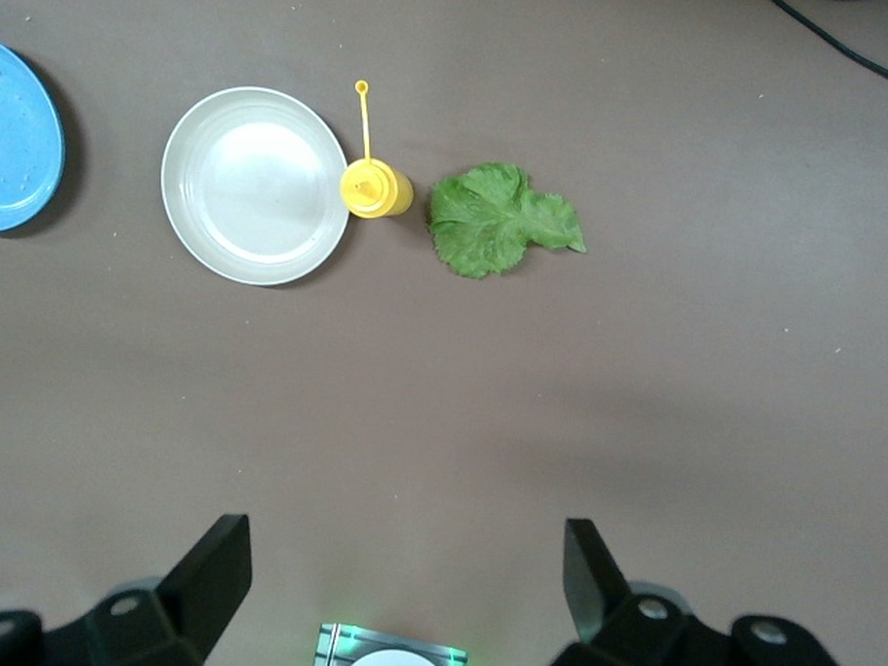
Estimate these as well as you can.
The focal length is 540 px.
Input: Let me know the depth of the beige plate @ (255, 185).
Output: 57.1 cm.
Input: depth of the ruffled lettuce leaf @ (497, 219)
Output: 56.5 cm.
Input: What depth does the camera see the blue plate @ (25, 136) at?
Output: 56.1 cm.
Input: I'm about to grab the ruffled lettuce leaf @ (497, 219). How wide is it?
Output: 14.5 cm.
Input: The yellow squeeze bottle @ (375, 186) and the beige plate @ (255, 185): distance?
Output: 21.1 cm.
